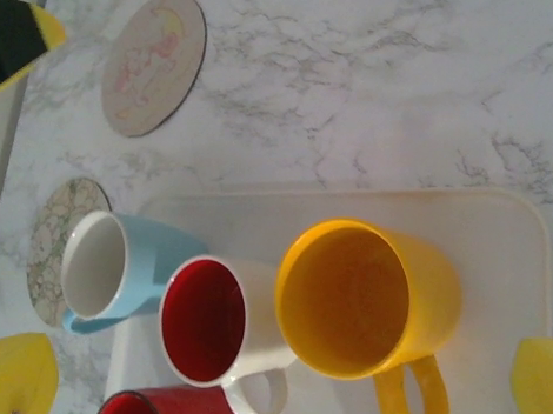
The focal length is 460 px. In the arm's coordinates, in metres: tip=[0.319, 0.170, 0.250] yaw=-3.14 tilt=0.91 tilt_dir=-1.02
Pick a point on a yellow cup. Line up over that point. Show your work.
Yellow cup: at (366, 300)
Spot straight below the gripper: (504, 339)
Gap right in the picture ≈ -0.085 m
Gap up in the picture ≈ 0.025 m
Picture right, in the arm's axes = (cos(yaw), sin(yaw)) = (cos(-3.14), sin(-3.14)) = (-1.000, -0.002)
Picture up, in the arm's axes = (-sin(yaw), cos(yaw)) = (0.002, -1.000)
Move = gap right × picture right + gap up × picture up = -0.085 × (-1.000, -0.002) + 0.025 × (0.002, -1.000) = (0.085, -0.025) m
Target = tip + move = (0.319, 0.170) + (0.085, -0.025) = (0.404, 0.145) m
Distance to move = √(0.085² + (-0.025)²) = 0.089 m
Already lined up (within 0.02 m)? 0.089 ≥ 0.02, so no
